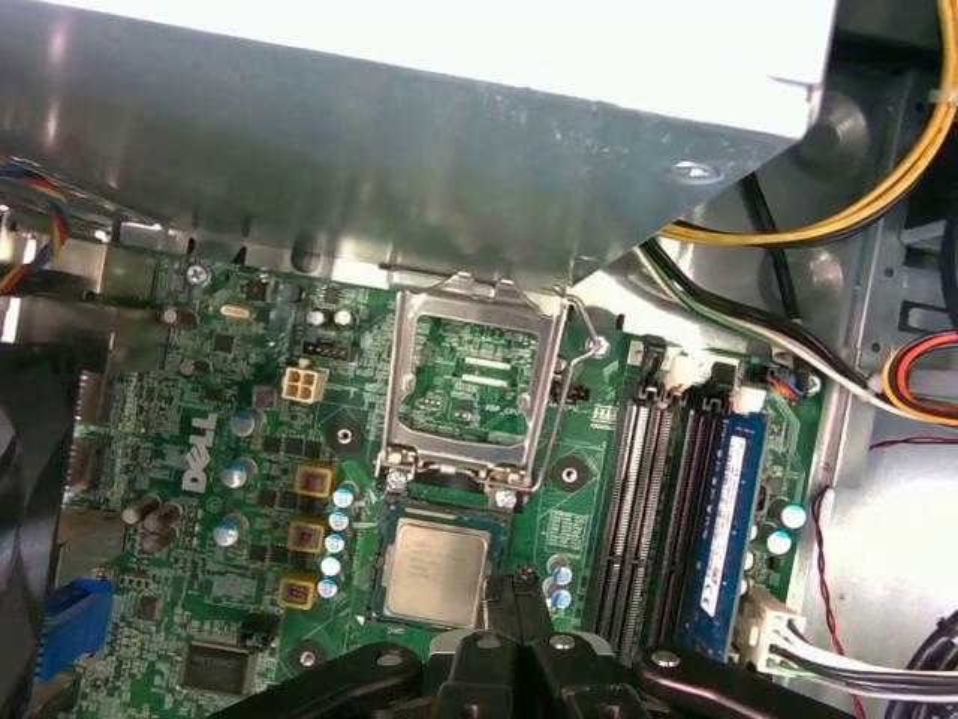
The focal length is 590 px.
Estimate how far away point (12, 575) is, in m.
0.140
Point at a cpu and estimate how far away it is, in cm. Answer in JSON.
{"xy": [434, 574], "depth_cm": 19.1}
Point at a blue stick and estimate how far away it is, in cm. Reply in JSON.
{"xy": [728, 526], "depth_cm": 17.4}
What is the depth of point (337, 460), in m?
0.196
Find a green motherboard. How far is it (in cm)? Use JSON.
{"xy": [226, 375], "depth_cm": 19.4}
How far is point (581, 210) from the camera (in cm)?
9.1
